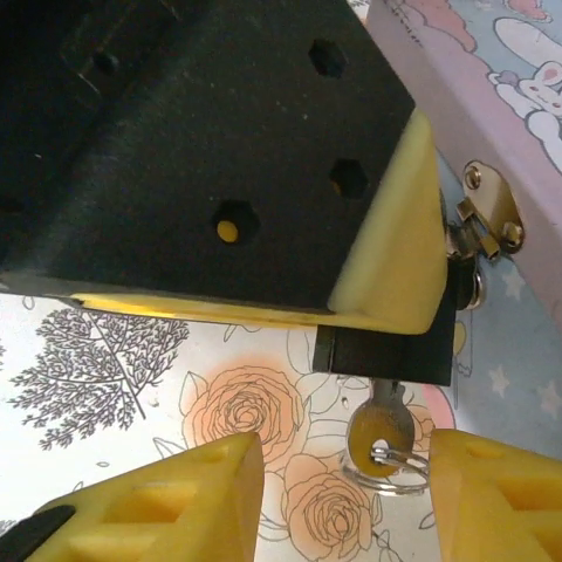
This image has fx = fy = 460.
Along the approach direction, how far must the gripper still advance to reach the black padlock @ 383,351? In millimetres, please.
6 millimetres
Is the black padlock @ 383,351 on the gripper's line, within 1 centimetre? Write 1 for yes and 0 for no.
0
